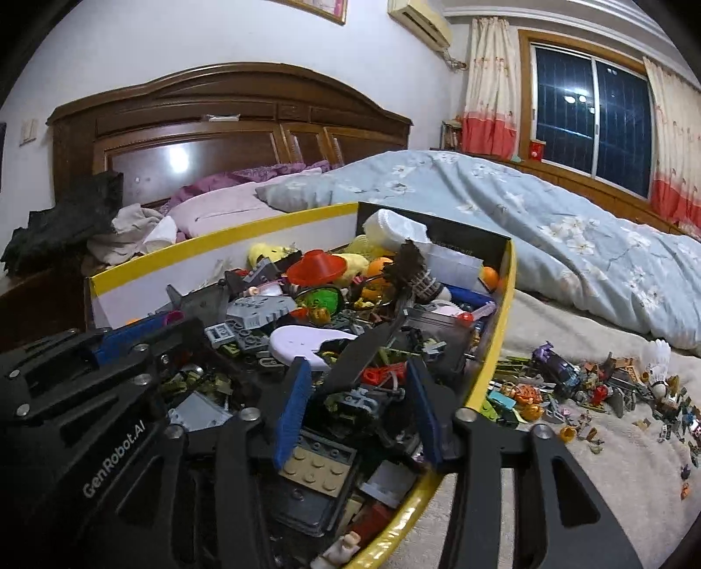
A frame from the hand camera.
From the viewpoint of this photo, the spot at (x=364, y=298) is 26.6 centimeters away.
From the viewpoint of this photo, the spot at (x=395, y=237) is 38.8 centimeters away.
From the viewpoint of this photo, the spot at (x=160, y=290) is 25.3 centimeters away.
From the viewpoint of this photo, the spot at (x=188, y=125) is 65.6 centimeters away.
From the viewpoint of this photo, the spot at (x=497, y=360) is 13.1 centimeters away.
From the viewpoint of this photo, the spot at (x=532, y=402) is 18.8 centimeters away.
